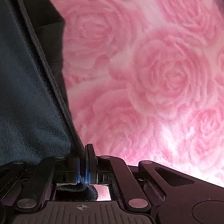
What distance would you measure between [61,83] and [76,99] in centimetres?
2.4

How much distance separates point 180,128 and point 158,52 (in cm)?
10.8

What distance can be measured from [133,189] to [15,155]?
107 mm

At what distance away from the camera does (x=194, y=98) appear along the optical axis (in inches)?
10.50

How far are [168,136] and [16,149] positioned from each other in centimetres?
18.5

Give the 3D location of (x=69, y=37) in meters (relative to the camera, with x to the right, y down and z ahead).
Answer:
(-0.049, -0.089, 0.216)

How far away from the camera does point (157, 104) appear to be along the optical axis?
0.24m

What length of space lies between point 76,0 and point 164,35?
0.13 meters

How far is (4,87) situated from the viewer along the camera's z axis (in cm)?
13.4

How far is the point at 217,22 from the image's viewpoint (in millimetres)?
310

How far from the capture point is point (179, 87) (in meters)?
0.26

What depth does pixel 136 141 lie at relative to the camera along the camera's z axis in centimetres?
23.1

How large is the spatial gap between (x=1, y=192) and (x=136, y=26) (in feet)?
0.82

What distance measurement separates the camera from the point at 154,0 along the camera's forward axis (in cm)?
26.6

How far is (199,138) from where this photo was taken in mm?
264

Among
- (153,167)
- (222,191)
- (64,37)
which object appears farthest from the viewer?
(64,37)

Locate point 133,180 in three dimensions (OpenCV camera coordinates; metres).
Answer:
(0.010, 0.029, 0.078)

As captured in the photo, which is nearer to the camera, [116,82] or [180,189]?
[180,189]

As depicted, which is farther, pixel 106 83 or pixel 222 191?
pixel 106 83

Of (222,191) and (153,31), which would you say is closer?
(222,191)

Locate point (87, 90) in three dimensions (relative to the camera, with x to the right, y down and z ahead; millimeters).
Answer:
(-27, -25, 217)

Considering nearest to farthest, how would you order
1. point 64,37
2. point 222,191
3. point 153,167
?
1. point 222,191
2. point 153,167
3. point 64,37

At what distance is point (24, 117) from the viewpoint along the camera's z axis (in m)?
0.14
